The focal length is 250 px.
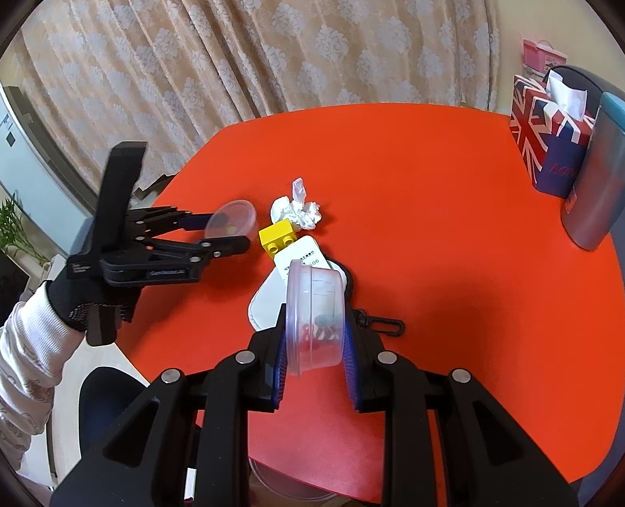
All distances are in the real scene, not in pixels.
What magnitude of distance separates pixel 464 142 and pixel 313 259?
26.9 centimetres

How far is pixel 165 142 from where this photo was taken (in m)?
1.147

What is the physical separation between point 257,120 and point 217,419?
559 mm

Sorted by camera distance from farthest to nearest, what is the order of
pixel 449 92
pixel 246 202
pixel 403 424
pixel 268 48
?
1. pixel 449 92
2. pixel 268 48
3. pixel 246 202
4. pixel 403 424

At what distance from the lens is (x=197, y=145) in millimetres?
1144

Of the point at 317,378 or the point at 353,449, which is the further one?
the point at 317,378

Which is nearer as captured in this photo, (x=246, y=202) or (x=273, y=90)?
(x=246, y=202)

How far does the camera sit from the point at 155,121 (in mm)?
1023

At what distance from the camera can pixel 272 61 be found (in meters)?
0.788

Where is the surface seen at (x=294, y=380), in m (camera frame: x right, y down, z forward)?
(-0.014, 0.098, 0.172)

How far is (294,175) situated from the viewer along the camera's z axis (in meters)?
0.317

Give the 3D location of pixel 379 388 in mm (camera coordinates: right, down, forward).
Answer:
(21, 42, 67)

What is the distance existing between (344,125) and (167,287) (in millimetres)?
355

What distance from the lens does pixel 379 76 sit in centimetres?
86.2

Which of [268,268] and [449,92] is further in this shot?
[449,92]

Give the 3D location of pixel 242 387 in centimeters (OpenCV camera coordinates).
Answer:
(-2.1, 4.1, 6.5)

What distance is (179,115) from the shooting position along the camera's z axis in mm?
982

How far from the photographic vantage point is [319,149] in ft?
1.103

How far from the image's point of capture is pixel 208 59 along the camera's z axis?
0.750 meters

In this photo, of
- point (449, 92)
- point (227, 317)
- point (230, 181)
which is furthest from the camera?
point (449, 92)

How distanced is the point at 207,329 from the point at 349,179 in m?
0.227

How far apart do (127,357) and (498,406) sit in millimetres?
351

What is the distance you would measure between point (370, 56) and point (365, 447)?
1.198m
